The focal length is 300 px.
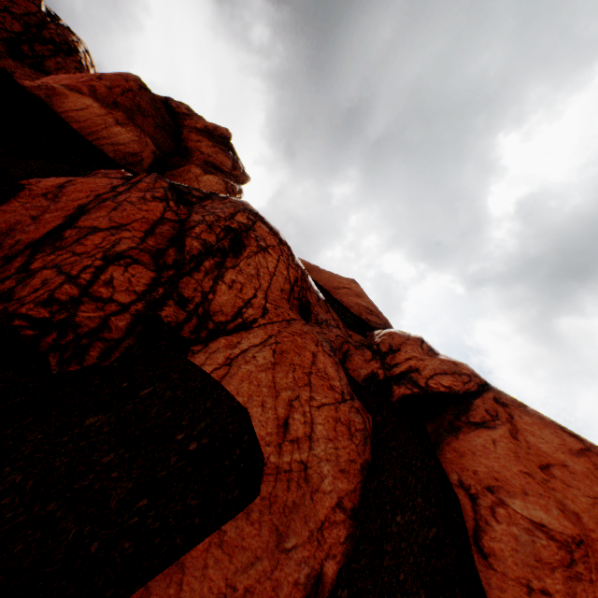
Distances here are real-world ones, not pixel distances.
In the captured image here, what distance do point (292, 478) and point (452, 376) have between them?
4207mm

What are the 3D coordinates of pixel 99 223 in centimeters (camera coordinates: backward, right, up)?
(-480, -320, 121)

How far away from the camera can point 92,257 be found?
164 inches

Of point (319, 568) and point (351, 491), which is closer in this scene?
point (319, 568)

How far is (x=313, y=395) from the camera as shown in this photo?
176 inches

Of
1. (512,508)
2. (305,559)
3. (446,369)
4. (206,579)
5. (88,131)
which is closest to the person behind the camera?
(206,579)

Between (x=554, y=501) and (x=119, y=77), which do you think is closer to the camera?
(x=554, y=501)

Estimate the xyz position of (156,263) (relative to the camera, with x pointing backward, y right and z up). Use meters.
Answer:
(-4.70, -2.24, 0.55)

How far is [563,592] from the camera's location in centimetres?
365

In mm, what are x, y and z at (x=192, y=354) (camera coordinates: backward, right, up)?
(-4348, -1556, -808)

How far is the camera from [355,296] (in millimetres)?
9891

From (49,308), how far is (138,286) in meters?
1.05

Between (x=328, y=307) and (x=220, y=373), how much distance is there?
3.47 metres

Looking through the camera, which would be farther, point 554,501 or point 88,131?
point 88,131

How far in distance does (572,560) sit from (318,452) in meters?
3.57

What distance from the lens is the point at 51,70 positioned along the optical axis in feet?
90.1

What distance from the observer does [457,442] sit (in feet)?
17.4

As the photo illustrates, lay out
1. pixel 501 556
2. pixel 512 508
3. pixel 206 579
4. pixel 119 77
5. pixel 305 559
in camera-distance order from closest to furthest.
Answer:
1. pixel 206 579
2. pixel 305 559
3. pixel 501 556
4. pixel 512 508
5. pixel 119 77

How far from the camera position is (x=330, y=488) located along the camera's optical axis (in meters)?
3.58

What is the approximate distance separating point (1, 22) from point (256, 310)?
3702cm

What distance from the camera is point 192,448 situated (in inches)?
133

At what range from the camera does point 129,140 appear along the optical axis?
16.3 meters

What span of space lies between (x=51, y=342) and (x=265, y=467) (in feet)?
9.64
